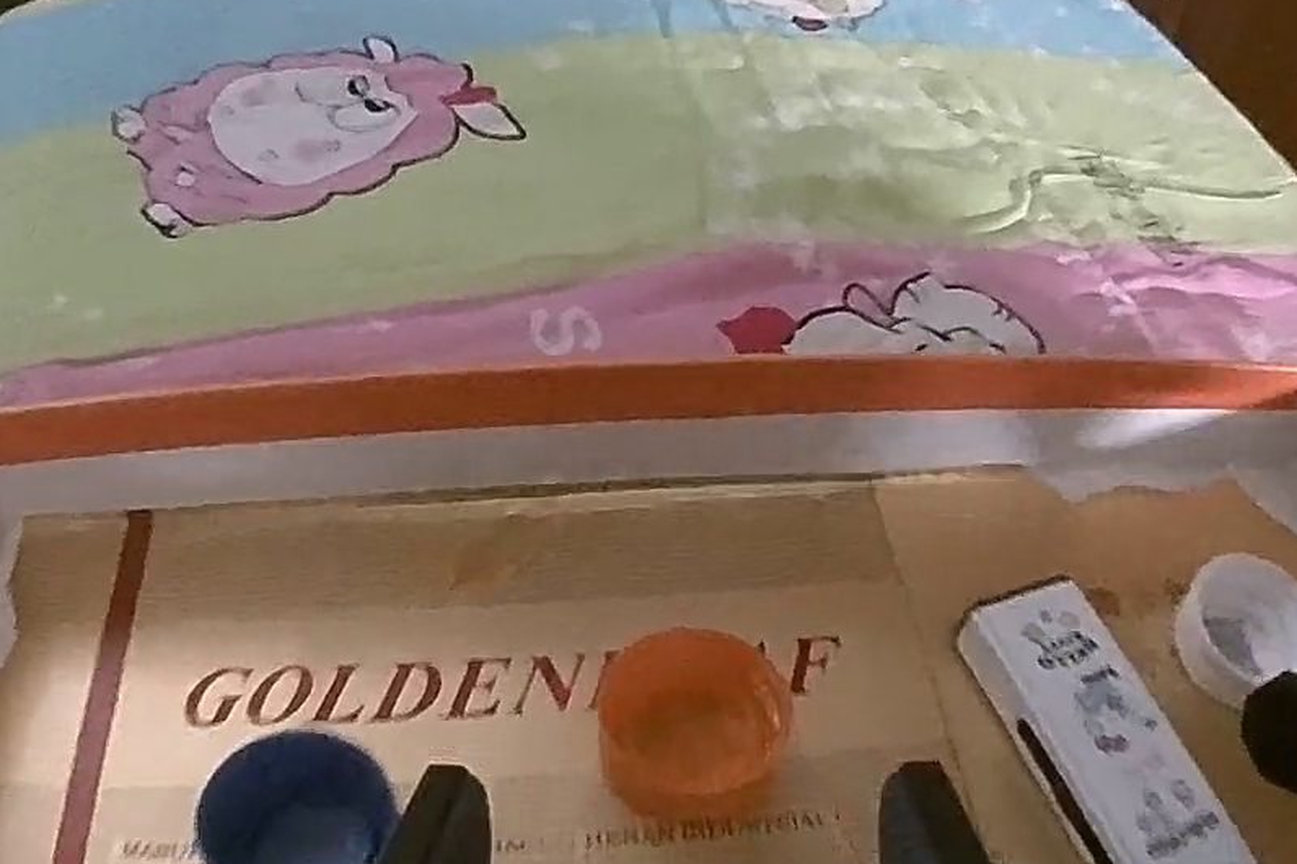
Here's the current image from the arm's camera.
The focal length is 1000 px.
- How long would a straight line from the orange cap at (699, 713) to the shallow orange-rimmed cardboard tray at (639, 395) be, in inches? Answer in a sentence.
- The estimated distance from the shallow orange-rimmed cardboard tray at (639, 395) to the orange cap at (699, 713) is 2 inches.
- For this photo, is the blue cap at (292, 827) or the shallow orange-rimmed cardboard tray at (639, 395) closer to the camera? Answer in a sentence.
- Between the blue cap at (292, 827) and the shallow orange-rimmed cardboard tray at (639, 395), the one that comes first in depth is the blue cap.
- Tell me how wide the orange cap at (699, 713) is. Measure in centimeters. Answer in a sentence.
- To fit around the orange cap at (699, 713), the fingers should spread 3 centimeters.
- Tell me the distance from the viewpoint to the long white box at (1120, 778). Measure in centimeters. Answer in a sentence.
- From the lens, the long white box at (1120, 778) is about 15 centimeters away.
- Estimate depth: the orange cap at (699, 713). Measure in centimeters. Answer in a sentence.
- From the viewpoint of this photo, the orange cap at (699, 713) is 16 centimeters away.
